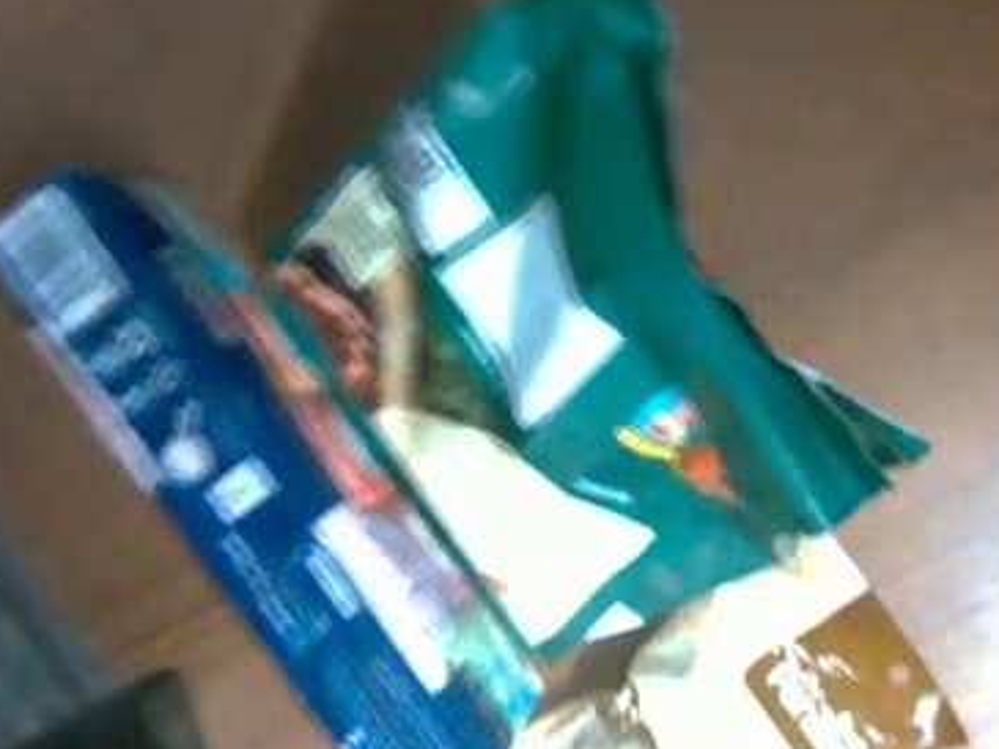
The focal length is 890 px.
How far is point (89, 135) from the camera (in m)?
0.389
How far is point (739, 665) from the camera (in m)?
0.358
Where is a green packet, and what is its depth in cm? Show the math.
Position in the image: (629, 456)
Edge pixels: (427, 82), (724, 582)
Size in the image = √((724 - 427)² + (582 - 82)²) = 582 px
True size ≈ 20.1 cm
Depth = focal length × true size / size in the image = 890 × 20.1 / 582 = 30.7 cm
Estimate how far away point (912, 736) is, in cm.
34.6
